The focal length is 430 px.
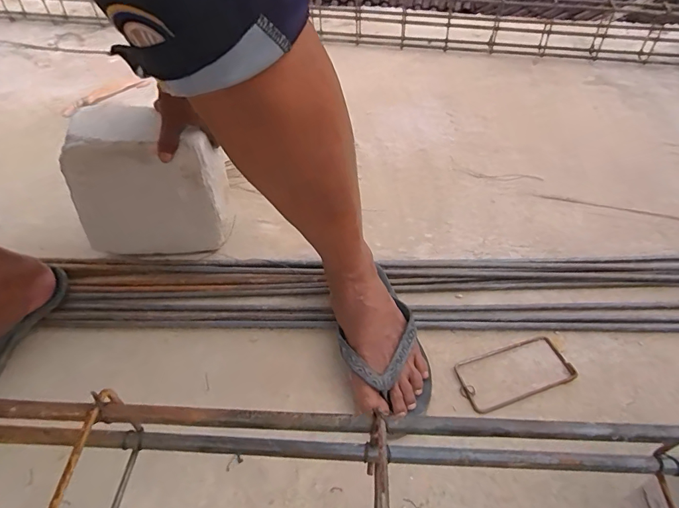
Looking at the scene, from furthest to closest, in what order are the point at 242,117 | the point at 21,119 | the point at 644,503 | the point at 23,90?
the point at 23,90 → the point at 21,119 → the point at 644,503 → the point at 242,117

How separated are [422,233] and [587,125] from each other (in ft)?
2.15

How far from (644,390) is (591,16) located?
1.36 metres

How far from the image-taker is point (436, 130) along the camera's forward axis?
1.07m

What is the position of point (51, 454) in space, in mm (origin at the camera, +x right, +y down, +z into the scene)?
(-335, 233, 510)

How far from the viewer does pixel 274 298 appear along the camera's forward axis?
65.7cm

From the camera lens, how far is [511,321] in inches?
24.72

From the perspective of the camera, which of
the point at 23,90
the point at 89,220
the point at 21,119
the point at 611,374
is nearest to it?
the point at 611,374

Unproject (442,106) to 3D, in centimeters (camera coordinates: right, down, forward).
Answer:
(27.9, -39.6, 116.2)

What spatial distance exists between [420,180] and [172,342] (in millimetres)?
569

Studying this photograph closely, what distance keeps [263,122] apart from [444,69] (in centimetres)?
124.1

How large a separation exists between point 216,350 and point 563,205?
2.206 ft

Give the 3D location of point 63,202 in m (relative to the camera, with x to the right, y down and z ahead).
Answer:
(-0.561, -0.104, 0.905)

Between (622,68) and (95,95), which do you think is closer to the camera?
(95,95)

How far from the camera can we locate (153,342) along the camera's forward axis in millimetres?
610

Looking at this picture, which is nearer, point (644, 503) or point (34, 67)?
point (644, 503)

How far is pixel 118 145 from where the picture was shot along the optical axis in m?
0.58

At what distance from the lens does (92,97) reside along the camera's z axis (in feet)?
3.79

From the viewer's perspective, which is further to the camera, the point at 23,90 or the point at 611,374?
the point at 23,90

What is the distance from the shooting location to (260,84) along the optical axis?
0.973 ft

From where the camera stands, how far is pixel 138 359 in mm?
594

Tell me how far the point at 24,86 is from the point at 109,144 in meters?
0.91

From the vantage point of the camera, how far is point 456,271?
27.33 inches
